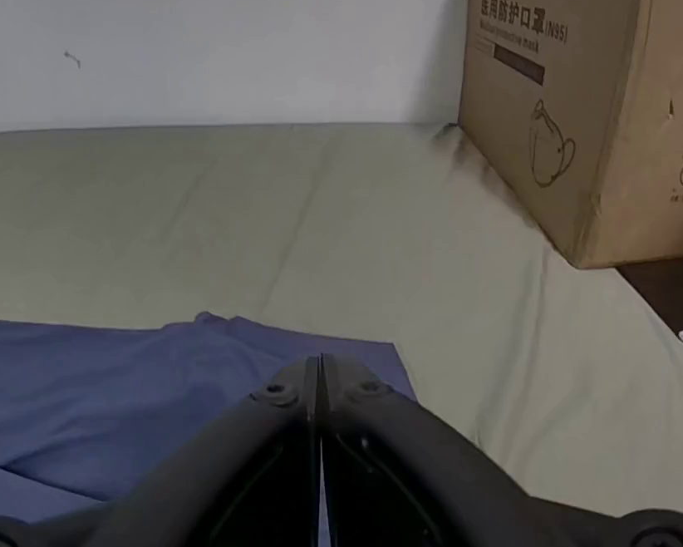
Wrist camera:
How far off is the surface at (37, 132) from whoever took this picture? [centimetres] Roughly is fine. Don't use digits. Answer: ninety-five centimetres
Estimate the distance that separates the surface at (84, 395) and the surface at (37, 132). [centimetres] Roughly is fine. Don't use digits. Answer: eighty-seven centimetres
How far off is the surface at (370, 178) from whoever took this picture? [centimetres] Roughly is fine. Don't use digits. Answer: seventy-nine centimetres
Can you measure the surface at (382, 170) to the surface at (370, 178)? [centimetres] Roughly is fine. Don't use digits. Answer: four centimetres
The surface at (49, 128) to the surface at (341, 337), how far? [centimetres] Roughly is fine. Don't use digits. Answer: ninety-seven centimetres
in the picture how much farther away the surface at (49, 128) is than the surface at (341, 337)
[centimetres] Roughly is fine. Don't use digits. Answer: fifty centimetres
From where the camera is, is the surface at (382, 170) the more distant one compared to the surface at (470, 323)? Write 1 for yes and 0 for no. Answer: 1
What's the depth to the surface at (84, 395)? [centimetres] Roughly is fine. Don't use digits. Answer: thirty-nine centimetres
